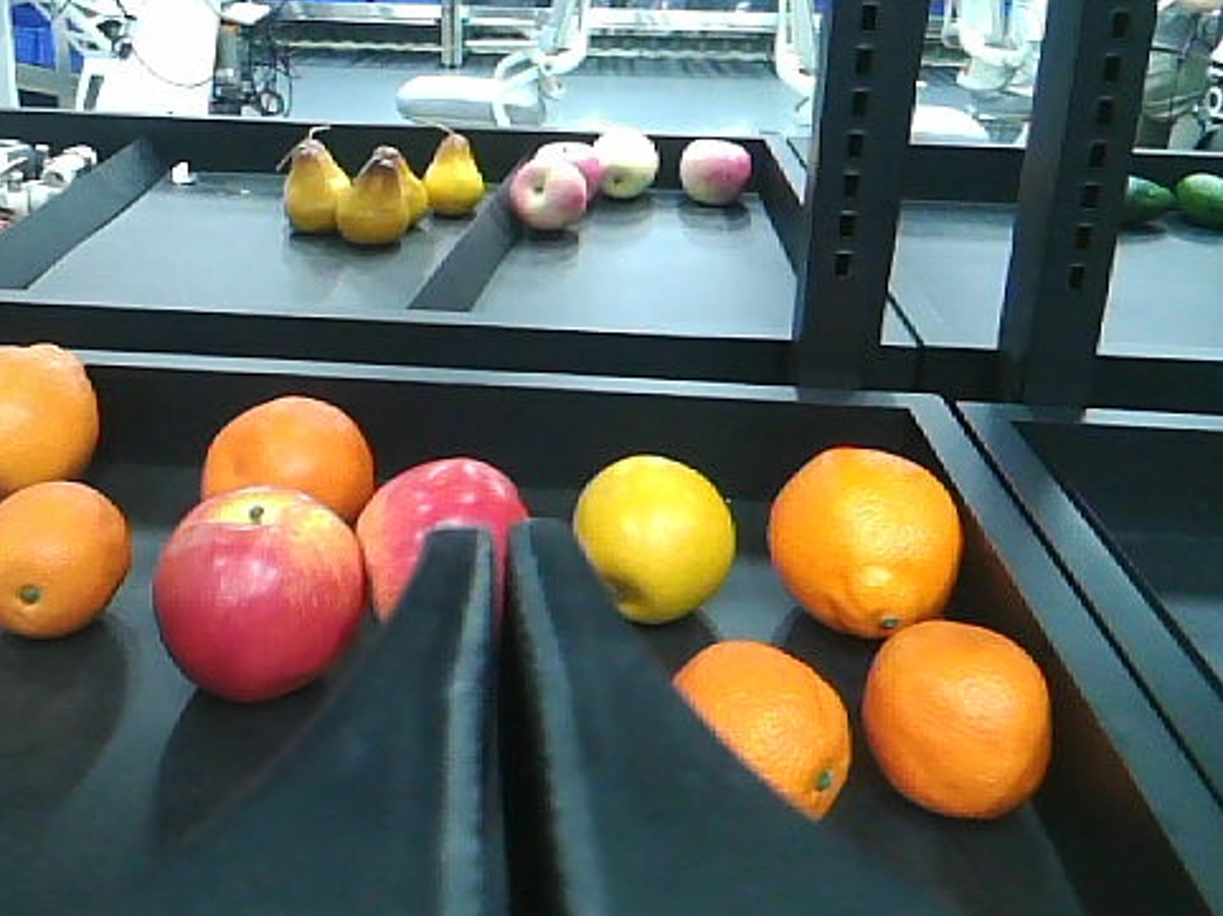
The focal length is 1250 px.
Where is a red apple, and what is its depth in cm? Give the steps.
Position in the image: (257, 577)
Endpoints: (158, 622), (362, 561)
Apparent size = √((362 - 158)² + (622 - 561)²) = 213 px
True size ≈ 9.3 cm
Distance = focal length · true size / apparent size = 1250 · 9.3 / 213 = 54.6 cm
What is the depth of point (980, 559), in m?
0.610
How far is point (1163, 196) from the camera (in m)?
1.408
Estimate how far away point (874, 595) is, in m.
0.605
